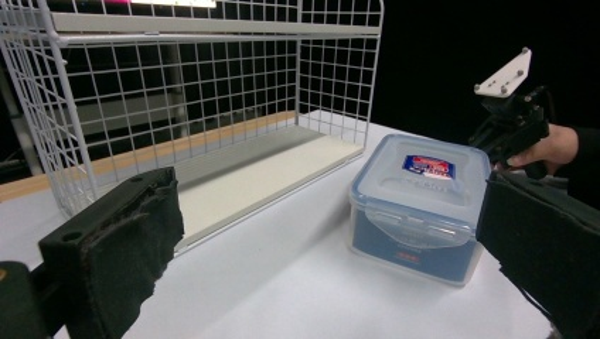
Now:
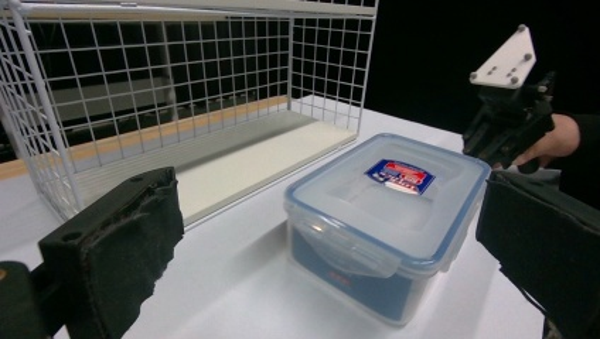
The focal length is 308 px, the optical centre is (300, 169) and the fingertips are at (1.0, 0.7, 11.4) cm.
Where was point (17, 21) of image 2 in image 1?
[55, 52]
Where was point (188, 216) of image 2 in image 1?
[204, 229]
